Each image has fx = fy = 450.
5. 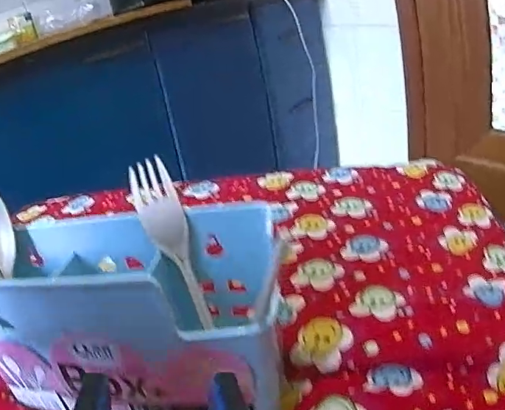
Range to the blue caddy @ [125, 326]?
approximately 20.5 cm

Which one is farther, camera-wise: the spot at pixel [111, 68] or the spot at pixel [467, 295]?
the spot at pixel [111, 68]

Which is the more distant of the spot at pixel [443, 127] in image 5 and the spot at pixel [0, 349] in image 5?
the spot at pixel [443, 127] in image 5

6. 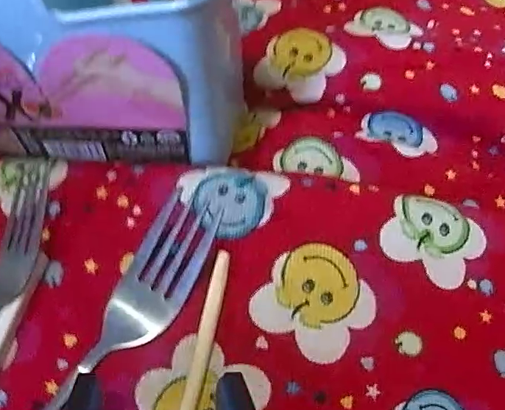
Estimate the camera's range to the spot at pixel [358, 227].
approximately 15.3 cm

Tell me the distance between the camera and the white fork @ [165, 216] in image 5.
approximately 24.8 cm

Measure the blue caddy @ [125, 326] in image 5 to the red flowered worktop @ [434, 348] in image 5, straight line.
approximately 19.5 cm

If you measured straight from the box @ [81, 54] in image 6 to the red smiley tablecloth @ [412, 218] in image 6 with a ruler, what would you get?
approximately 12.3 cm

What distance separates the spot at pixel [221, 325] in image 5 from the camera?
approximately 27.7 cm

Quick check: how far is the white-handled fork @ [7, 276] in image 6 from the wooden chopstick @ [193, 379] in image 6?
approximately 7.8 cm

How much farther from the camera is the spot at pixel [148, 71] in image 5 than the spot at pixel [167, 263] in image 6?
82.7 cm

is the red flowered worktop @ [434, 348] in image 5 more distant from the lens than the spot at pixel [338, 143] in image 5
no

